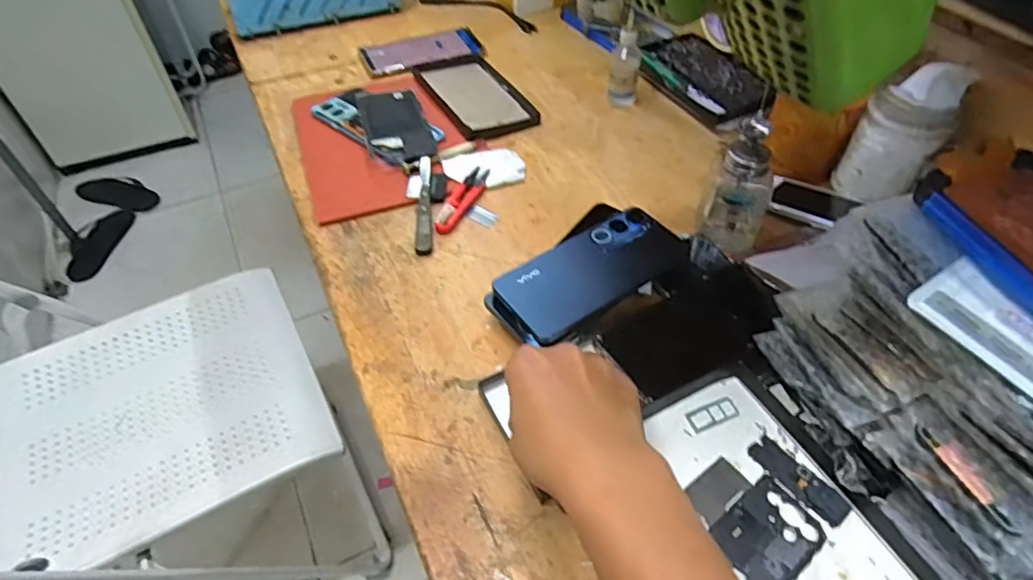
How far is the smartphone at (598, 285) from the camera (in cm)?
50.2
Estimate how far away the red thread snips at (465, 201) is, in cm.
60.5
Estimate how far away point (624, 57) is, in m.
0.680
